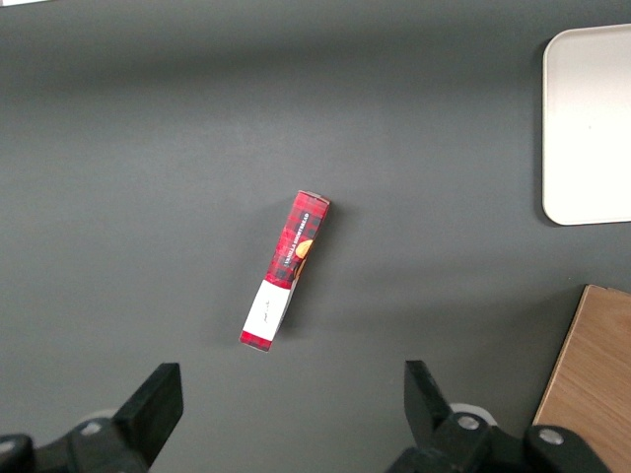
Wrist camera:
distance from the surface at (593, 332) to the surface at (62, 191) is roughly 30.2 inches
From the lens, the surface at (298, 384) is about 22.9 inches away.
Looking through the camera, the surface at (339, 18) is about 20.1 inches away.
